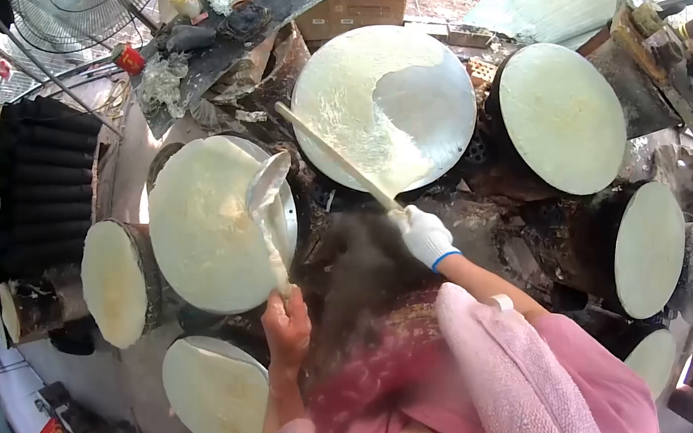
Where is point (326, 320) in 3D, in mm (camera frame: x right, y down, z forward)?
(-98, 477, 1342)

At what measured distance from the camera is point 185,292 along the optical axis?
2.057 feet

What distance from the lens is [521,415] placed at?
160 mm

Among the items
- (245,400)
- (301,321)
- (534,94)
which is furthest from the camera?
(245,400)

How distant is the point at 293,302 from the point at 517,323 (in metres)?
0.284

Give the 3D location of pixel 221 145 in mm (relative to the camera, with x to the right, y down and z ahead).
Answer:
(-267, -146, 592)

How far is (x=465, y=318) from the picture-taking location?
0.986ft

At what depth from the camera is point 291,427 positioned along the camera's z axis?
24.2 cm

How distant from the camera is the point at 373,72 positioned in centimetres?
59.1

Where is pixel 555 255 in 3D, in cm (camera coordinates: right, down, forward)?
(70.4, 13.9, 85.6)

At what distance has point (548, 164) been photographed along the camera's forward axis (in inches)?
21.54

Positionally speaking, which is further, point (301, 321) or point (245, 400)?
point (245, 400)

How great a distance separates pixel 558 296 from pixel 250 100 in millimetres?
1261

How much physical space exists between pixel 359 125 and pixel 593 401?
0.581m

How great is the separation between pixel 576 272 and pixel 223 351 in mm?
1031

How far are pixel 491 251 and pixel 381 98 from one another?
1038 millimetres

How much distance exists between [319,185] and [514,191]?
1.882 ft

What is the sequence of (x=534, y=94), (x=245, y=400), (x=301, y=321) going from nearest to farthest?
(x=301, y=321), (x=534, y=94), (x=245, y=400)

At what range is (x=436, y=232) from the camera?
20.63 inches

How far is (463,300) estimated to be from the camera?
1.102ft

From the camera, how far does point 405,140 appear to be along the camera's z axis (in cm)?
58.5
